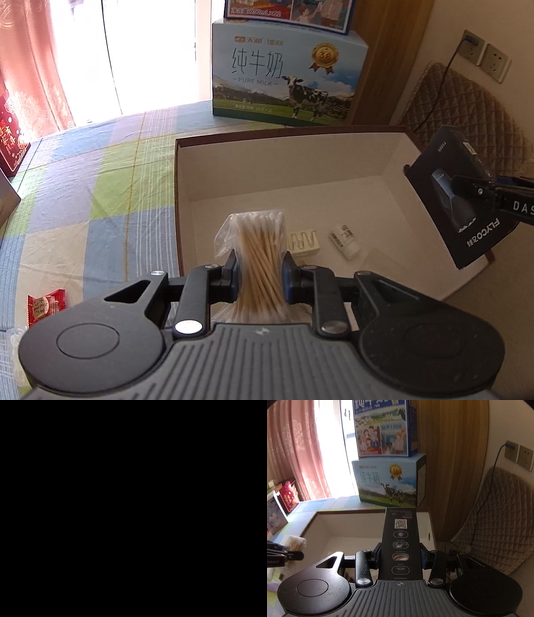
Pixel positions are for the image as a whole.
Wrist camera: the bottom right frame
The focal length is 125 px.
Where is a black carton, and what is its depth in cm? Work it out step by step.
Location: (401, 543)
Endpoints: (381, 543), (419, 543)
Span in the image = 419 - 381 = 38 px
Physical span ≈ 3.6 cm
Depth = focal length * physical span / span in the image = 125 * 3.6 / 38 = 11.8 cm
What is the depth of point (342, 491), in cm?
167.5
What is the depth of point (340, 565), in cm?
7.1
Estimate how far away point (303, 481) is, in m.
1.306
